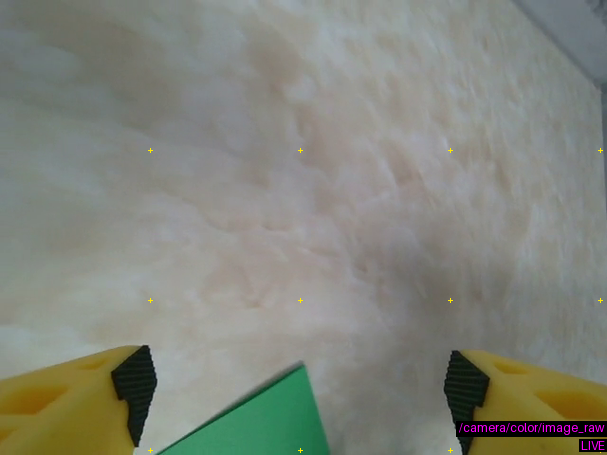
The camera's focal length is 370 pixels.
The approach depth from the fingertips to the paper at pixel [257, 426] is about 6.4cm.
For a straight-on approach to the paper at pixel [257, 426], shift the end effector 2.3cm left and 11.1cm down.
